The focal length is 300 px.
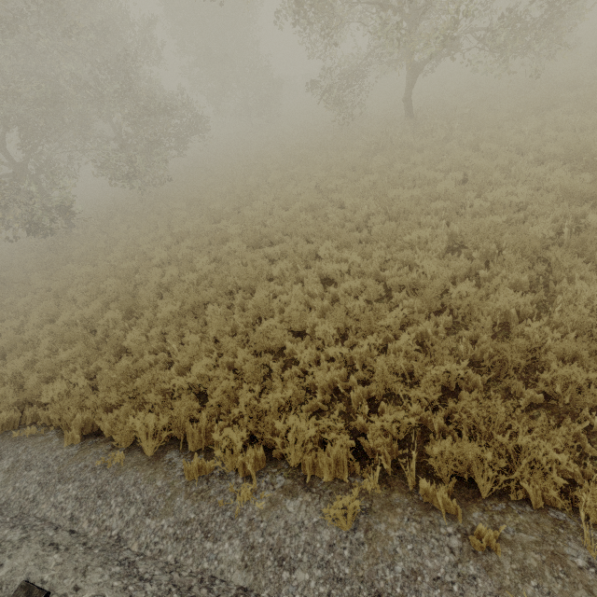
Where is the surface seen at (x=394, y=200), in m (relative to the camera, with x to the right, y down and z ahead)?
(3.01, -3.09, 9.38)

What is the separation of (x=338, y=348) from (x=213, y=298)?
4268 millimetres

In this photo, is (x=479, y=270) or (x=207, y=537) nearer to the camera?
(x=207, y=537)

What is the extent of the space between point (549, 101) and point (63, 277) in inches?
809

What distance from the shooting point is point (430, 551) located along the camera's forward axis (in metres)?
2.90

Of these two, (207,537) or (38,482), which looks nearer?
(207,537)

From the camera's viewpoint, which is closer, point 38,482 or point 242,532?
point 242,532

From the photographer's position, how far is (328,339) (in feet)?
18.3

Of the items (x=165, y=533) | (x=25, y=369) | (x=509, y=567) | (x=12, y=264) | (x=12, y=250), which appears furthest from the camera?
(x=12, y=250)

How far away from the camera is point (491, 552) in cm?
279

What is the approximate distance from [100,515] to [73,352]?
4809 millimetres

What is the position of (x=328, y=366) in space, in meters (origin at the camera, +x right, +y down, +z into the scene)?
(0.54, 1.21, 5.33)

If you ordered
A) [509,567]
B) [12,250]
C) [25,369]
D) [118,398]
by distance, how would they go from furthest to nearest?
1. [12,250]
2. [25,369]
3. [118,398]
4. [509,567]

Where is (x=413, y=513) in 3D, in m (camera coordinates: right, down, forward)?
(1.24, 2.31, 3.21)

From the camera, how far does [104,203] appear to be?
22.7 meters

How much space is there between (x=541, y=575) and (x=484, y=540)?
44 centimetres

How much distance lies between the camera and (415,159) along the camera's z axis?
10672mm

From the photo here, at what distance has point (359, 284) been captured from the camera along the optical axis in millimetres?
6973

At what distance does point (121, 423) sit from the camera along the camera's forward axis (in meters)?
5.48

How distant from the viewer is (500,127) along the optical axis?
11.7m

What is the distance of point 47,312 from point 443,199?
13971 millimetres

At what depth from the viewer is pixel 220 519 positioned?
12.0 feet

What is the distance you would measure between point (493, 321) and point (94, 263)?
1530 centimetres
